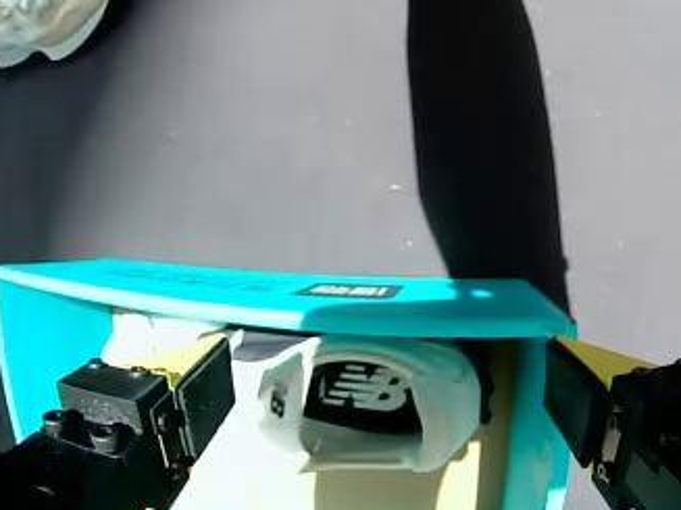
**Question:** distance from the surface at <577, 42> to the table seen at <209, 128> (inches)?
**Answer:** 12.1

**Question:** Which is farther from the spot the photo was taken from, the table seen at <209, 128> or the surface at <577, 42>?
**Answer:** table seen at <209, 128>

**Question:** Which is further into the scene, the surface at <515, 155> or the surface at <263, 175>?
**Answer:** surface at <263, 175>

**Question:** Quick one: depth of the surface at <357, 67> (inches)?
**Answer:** 12.4

